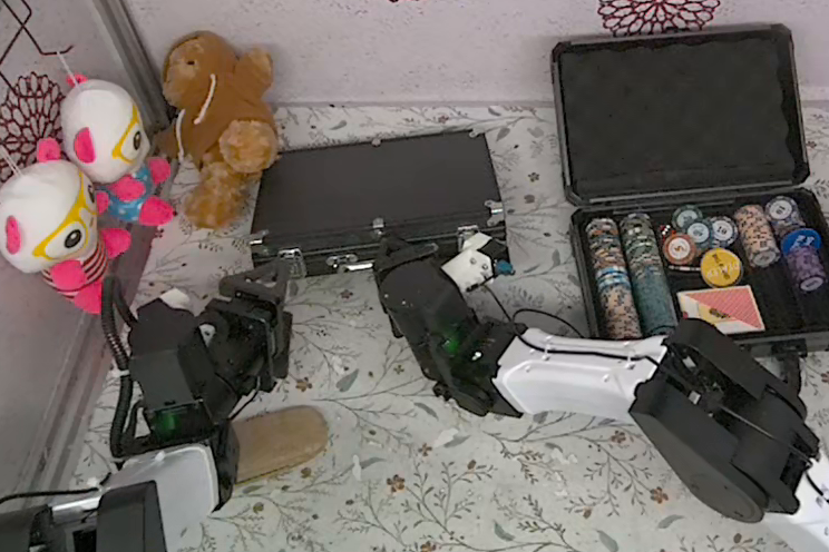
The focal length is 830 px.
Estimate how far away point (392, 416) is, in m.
0.935
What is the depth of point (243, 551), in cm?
84.2
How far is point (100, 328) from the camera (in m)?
0.674
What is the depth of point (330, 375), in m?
0.967
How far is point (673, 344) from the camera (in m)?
0.623
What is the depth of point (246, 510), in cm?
86.6
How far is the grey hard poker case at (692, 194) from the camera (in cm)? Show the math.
Edges: (567, 202), (816, 185)
Real span ≈ 33.4 cm
Apparent span = √((816 - 567)² + (202 - 185)²) = 250 px
Distance from the camera = focal length × real span / apparent span = 830 × 33.4 / 250 = 110.9 cm
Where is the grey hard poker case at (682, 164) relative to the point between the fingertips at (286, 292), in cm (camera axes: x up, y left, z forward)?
14.5, -46.8, 18.4
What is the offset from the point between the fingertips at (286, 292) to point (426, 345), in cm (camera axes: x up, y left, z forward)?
-3.3, -16.6, -13.2
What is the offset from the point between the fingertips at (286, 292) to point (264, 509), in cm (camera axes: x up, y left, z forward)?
-22.2, 1.3, -3.7
